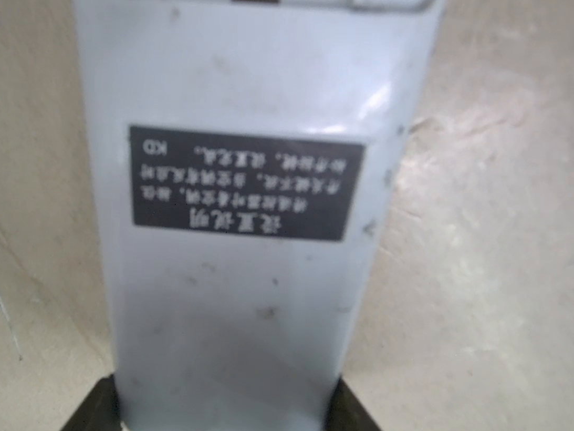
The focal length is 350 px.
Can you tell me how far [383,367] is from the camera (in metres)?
0.10

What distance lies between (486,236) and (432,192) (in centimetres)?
1.6

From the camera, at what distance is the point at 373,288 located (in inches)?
3.65

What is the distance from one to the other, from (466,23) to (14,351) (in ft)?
0.48

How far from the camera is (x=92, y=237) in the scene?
0.279ft

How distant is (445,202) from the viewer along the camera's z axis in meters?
0.08

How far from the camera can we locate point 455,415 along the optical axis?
0.370 feet

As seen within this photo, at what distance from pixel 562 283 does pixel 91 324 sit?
0.392 feet

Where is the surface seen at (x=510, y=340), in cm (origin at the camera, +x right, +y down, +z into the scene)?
(5.2, 2.8, 10.0)

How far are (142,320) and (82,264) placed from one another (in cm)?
3.3

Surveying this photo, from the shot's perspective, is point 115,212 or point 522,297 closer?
point 115,212

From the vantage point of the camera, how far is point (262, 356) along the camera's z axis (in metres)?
0.08

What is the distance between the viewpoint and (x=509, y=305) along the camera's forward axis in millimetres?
95

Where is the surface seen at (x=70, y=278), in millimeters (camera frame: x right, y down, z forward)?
(-62, 17, 91)

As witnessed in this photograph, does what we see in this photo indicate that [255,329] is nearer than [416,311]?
Yes

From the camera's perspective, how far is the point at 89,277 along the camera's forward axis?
0.298 ft

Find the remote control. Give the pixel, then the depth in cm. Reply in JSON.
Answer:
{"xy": [241, 273], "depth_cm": 6.6}
